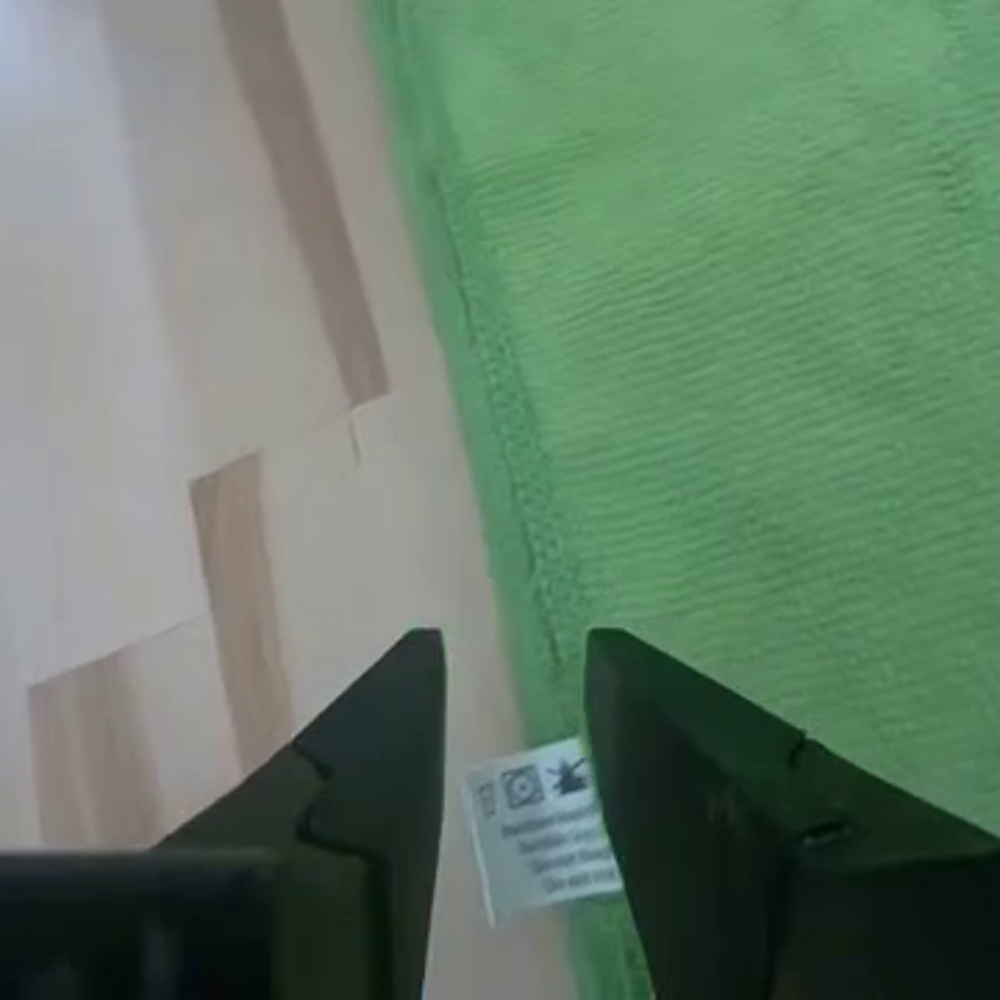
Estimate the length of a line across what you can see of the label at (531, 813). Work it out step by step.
Real span: about 2.1 cm
Edge pixels: (516, 755), (556, 905)
Span in pixels = sqrt((556 - 516)^2 + (905 - 755)^2) = 155 px
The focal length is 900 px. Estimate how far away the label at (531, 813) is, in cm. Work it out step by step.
Distance = focal length * real span / span in pixels = 900 * 2.1 / 155 = 12.2 cm
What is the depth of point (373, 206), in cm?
16.9
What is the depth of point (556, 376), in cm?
14.7
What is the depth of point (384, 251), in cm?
16.6
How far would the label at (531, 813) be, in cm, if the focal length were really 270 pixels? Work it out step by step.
Distance = focal length * real span / span in pixels = 270 * 2.1 / 155 = 3.7 cm
